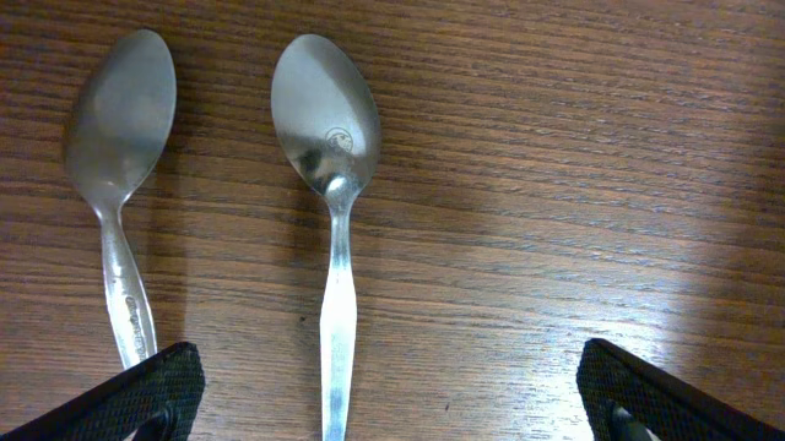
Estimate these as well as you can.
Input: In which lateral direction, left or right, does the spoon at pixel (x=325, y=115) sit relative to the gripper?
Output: left
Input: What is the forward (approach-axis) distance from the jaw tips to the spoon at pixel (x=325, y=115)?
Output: about 3.1 centimetres
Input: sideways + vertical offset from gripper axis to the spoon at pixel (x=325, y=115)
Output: left 1.6 centimetres, up 5.2 centimetres
